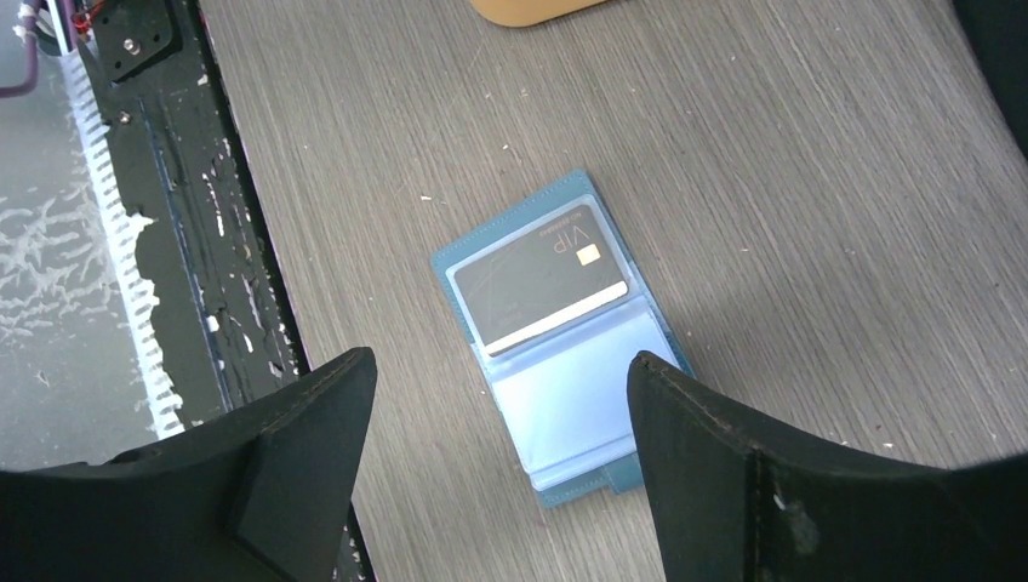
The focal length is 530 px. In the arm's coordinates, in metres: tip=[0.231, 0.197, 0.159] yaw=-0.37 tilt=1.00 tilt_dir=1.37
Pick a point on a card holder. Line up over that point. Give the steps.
Card holder: pixel (544, 285)
Spot straight below the gripper: (567, 356)
Error right in the image ≈ -0.012 m
Error up in the image ≈ 0.038 m
Image right, in the arm's axes = (cos(yaw), sin(yaw)) = (cos(-0.37), sin(-0.37)) = (0.932, -0.362)
Image up, in the arm's axes = (-sin(yaw), cos(yaw)) = (0.362, 0.932)
Move = error right · image right + error up · image up = -0.012 · (0.932, -0.362) + 0.038 · (0.362, 0.932) = (0.003, 0.040) m
Goal = tip + move = (0.231, 0.197) + (0.003, 0.040) = (0.234, 0.237) m
Length of the move = √(0.003² + 0.040²) = 0.040 m
Already lined up (within 0.02 m)? 0.040 ≥ 0.02, so no
